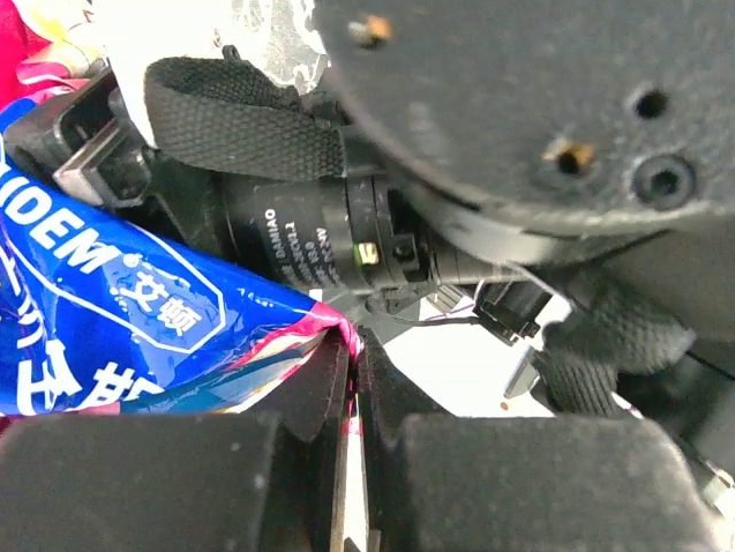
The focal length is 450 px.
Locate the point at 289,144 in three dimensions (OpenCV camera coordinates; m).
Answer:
(-0.019, -0.031, 0.107)

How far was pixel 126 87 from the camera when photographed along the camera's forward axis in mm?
97

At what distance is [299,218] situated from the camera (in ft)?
0.38

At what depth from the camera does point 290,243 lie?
4.58 inches

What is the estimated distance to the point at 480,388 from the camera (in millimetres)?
812

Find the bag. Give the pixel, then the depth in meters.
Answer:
[137, 310], 0.103 meters

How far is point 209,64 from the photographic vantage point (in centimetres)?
11.3

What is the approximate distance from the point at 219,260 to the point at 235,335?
19 millimetres

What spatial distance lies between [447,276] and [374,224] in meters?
0.03

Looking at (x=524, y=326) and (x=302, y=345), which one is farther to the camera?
(x=524, y=326)

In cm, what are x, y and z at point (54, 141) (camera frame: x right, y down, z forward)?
(-6.8, -2.9, 9.6)

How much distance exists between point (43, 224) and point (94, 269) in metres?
0.01

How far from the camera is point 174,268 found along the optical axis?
10.2cm

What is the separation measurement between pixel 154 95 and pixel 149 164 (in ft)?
0.05

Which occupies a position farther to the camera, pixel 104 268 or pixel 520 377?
pixel 520 377

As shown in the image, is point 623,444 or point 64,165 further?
point 64,165

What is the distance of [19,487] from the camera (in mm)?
30

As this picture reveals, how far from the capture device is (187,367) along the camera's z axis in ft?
0.36
